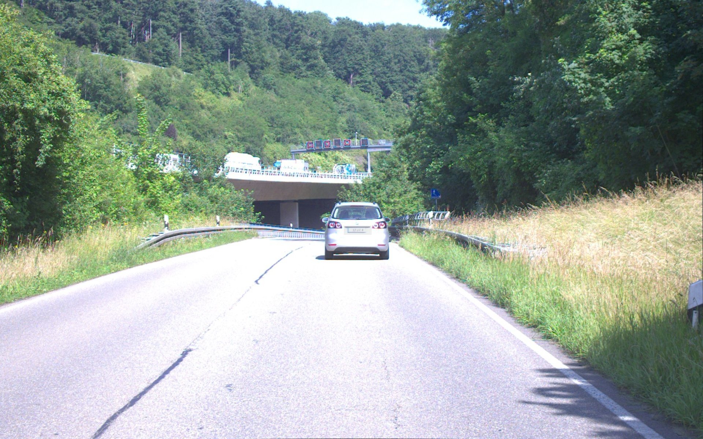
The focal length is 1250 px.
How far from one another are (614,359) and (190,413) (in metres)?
4.03

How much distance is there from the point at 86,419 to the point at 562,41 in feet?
127

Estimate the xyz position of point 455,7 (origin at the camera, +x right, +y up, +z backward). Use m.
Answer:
(6.54, 12.72, -77.31)

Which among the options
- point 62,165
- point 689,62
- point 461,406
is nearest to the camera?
point 461,406

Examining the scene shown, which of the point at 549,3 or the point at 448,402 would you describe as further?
the point at 549,3

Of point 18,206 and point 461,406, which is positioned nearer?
point 461,406

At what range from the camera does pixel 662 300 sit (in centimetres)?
1183

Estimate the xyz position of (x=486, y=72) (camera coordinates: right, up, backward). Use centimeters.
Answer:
(700, 722, -6417)

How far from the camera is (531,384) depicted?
1055 cm

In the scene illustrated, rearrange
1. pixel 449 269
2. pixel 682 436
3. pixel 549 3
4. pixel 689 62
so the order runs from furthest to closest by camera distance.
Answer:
1. pixel 549 3
2. pixel 689 62
3. pixel 449 269
4. pixel 682 436

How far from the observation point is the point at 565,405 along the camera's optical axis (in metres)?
9.38

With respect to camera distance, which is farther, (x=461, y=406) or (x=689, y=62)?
(x=689, y=62)

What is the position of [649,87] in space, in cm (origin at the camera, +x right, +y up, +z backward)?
(820, 347, -3427)

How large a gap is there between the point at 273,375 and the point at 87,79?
16.0 meters

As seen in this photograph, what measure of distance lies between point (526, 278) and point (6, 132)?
12794mm

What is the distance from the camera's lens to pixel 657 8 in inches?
1426

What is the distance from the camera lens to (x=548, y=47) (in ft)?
175

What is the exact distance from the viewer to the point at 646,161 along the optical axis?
121 ft

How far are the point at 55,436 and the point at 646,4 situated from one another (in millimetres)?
31994

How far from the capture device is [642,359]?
10.7 metres

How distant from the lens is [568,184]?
45.5 m

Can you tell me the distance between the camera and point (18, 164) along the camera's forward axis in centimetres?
2631

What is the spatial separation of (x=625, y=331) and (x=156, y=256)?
22.2 meters
